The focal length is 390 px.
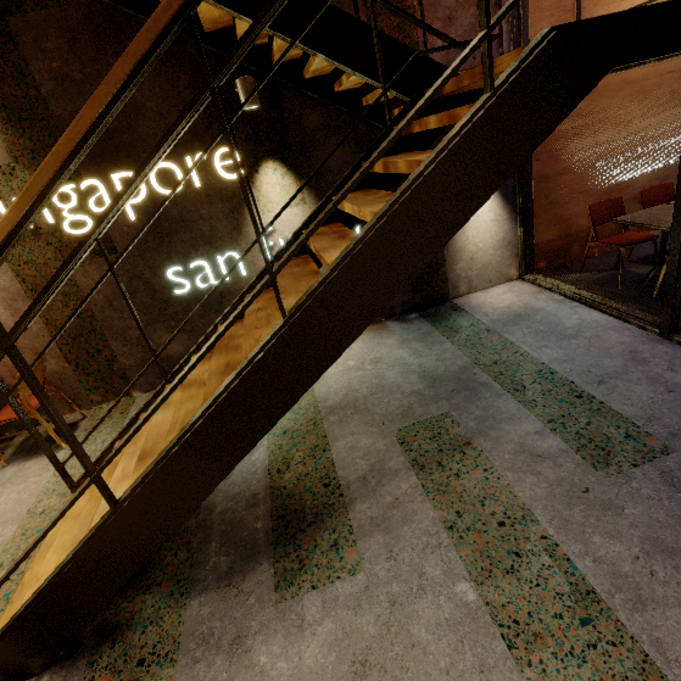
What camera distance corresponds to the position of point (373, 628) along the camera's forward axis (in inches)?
75.5

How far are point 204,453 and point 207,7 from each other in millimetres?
3155

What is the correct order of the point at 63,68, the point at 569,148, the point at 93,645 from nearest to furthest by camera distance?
the point at 93,645 < the point at 63,68 < the point at 569,148

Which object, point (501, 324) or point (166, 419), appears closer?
point (166, 419)

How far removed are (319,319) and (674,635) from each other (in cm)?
195

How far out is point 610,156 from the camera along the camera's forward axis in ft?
15.3

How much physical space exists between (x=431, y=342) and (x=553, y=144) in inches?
111

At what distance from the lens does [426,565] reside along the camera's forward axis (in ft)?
6.93

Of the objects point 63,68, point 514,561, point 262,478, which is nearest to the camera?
point 514,561

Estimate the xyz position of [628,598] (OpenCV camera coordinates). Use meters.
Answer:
(1.29, 1.15, 1.77)

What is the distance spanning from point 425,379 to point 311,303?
2260 millimetres

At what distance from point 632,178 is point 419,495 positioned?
16.6 ft

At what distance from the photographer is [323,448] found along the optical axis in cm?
311

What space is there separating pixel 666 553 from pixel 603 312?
8.60 feet

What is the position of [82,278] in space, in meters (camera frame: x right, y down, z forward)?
(-2.65, -0.65, 4.05)

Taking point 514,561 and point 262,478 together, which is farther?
point 262,478

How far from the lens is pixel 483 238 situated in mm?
4766

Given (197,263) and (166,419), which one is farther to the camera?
(197,263)

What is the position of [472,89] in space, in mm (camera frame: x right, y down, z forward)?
(857, -1637, 2459)

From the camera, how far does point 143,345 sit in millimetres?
4451

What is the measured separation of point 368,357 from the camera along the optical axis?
4.20 metres

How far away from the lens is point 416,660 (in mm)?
1764

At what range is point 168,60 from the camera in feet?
11.3
